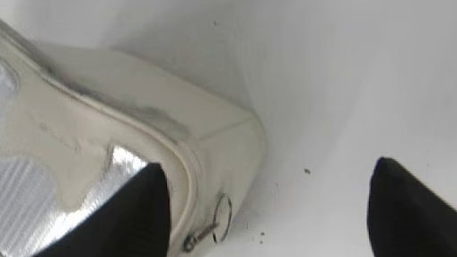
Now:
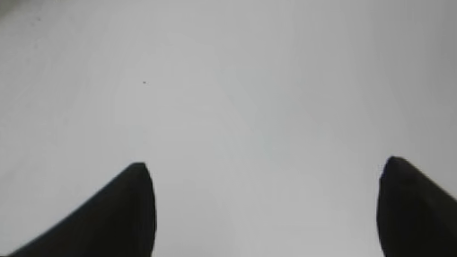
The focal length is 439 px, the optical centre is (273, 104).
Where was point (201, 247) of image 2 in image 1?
out of view
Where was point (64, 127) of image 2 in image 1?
out of view
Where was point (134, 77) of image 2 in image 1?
out of view
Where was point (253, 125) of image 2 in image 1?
out of view
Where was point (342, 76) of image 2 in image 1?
out of view
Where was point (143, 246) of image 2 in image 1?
on the gripper
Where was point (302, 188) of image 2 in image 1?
out of view
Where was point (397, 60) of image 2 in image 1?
out of view
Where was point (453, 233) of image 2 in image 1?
on the gripper
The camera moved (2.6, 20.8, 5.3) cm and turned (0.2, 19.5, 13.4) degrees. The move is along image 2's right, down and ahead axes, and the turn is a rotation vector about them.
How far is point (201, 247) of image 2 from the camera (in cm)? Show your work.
Same point in image 1: out of view, so can't triangulate
Depth ~ 29.5 cm
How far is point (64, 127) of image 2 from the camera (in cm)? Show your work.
Same point in image 1: out of view, so can't triangulate
Depth ~ 28.0 cm
